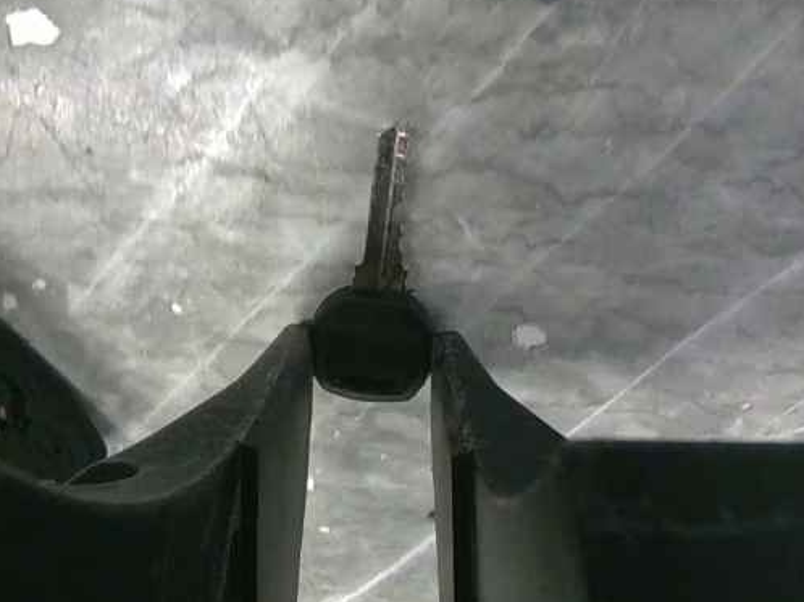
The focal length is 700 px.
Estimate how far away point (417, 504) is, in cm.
17.9
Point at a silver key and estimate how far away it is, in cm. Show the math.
Pixel: (381, 276)
Opposite edges: (379, 291), (382, 133)
Size in pixels = sqrt((382 - 379)**2 + (291 - 133)**2) = 158 px
Physical size ~ 3.2 cm
Distance from the camera = focal length * physical size / size in pixels = 700 * 3.2 / 158 = 14.2 cm
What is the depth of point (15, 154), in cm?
13.2
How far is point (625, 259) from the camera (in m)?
0.142
